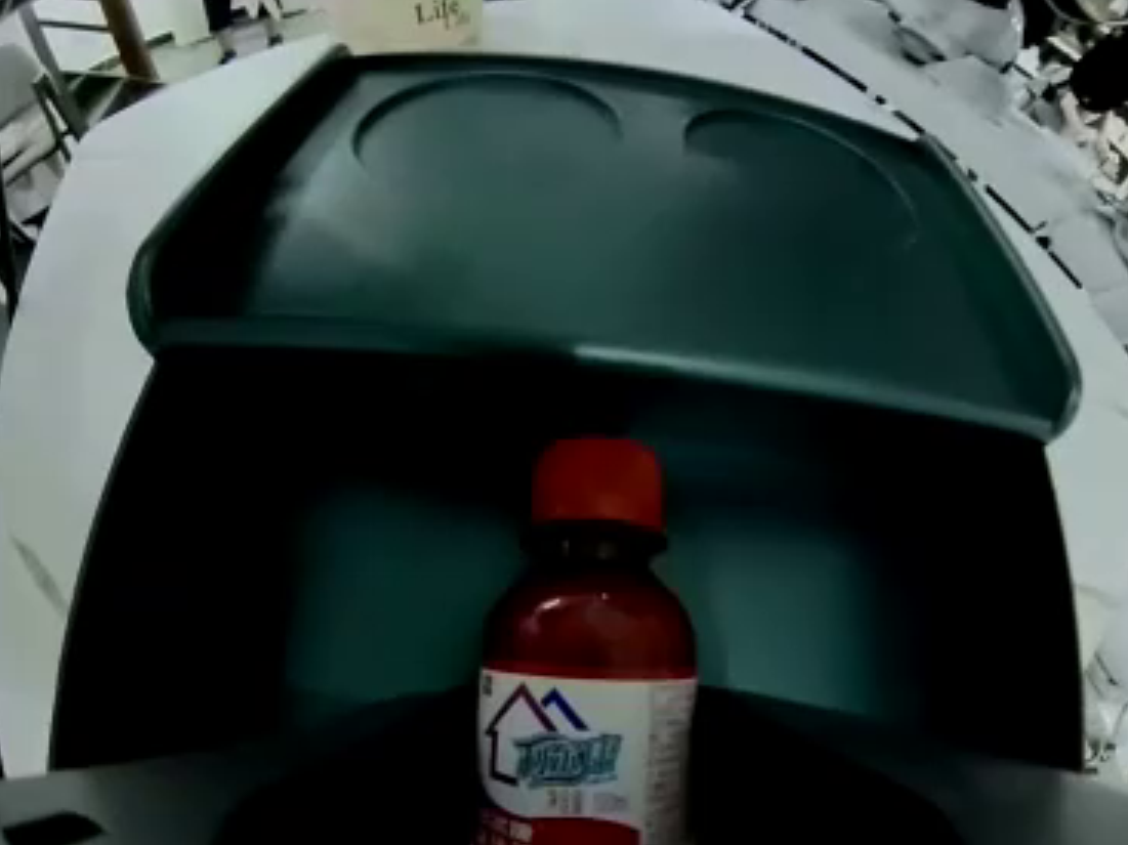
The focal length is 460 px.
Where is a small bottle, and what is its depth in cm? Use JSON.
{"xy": [613, 720], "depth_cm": 7.8}
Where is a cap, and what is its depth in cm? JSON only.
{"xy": [603, 468], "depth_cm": 9.7}
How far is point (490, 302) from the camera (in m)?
0.100
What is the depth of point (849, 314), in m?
0.108
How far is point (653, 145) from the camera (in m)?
0.128
